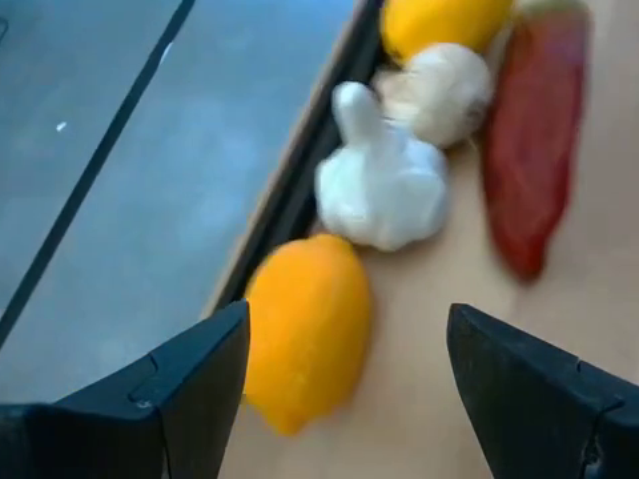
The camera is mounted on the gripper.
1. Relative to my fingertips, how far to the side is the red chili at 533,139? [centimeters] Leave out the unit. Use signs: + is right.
+7.7
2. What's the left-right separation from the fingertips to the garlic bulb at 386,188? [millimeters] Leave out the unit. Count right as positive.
+18
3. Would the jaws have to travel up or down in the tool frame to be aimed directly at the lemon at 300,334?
down
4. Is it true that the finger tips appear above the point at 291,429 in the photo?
Yes
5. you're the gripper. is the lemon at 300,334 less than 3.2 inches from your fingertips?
Yes
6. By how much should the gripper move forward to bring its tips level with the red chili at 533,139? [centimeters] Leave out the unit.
7.9
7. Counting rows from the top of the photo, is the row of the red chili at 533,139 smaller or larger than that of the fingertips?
Smaller
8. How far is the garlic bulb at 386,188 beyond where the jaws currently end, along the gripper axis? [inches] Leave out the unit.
2.7
